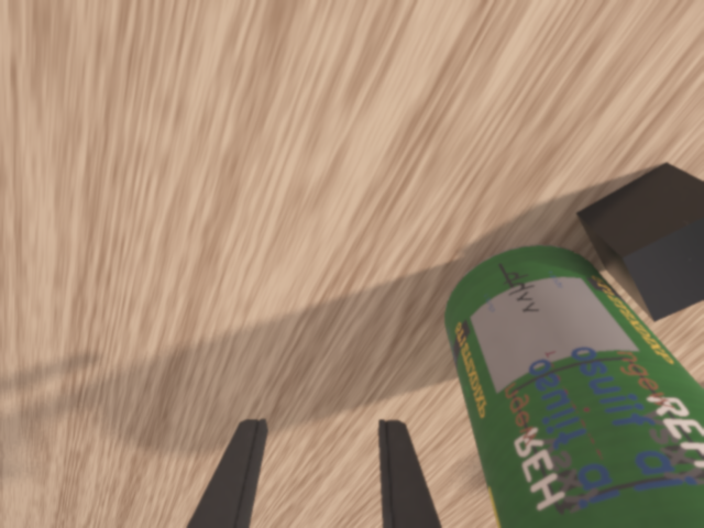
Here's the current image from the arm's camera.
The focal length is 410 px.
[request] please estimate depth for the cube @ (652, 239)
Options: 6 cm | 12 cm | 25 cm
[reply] 12 cm
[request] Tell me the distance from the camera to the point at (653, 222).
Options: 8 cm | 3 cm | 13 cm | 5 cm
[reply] 13 cm
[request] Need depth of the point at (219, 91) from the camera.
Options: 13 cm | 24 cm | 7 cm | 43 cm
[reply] 13 cm
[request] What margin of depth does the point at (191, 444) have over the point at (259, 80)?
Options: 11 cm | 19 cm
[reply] 11 cm
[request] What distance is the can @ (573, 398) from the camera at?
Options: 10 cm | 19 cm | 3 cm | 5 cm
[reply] 10 cm
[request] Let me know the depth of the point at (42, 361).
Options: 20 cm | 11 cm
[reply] 20 cm
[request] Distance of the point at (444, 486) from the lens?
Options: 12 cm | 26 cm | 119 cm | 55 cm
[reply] 26 cm
